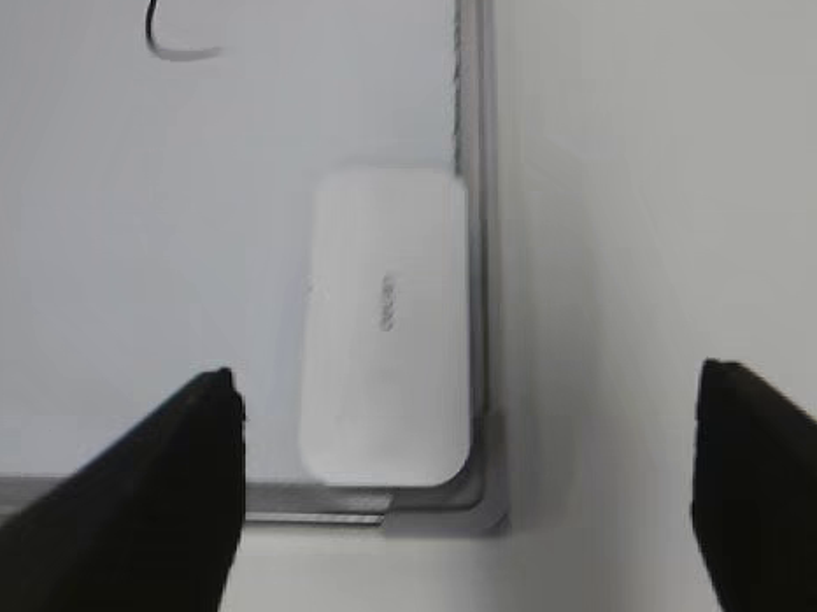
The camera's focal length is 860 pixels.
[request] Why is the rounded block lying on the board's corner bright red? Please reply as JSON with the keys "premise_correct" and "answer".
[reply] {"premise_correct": false, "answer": "The rounded block is white, not bright red."}
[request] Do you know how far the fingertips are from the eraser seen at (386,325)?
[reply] 21.4 cm
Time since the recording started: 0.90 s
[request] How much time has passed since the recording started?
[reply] 0.90 s have passed since the recording started.
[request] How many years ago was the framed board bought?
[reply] I can't tell from a photo when the board was bought.
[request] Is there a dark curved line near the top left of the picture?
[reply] Yes, a dark curved line shows near the top left.
